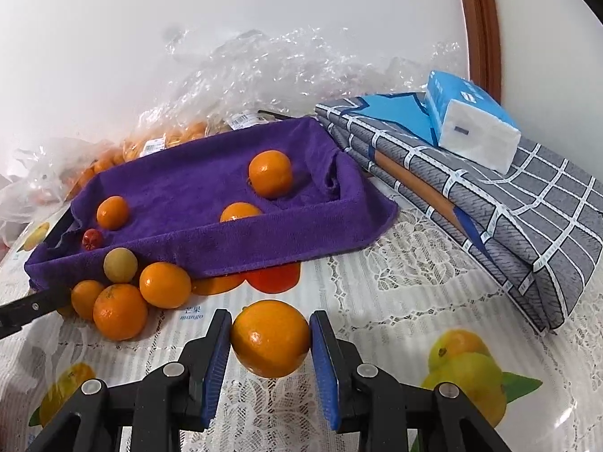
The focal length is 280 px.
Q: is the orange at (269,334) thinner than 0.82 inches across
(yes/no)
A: no
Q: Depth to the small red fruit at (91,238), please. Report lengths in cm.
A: 24.4 centimeters
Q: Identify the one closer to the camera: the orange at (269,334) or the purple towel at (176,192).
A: the orange
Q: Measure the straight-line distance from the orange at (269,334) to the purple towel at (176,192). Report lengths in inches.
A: 10.0 inches
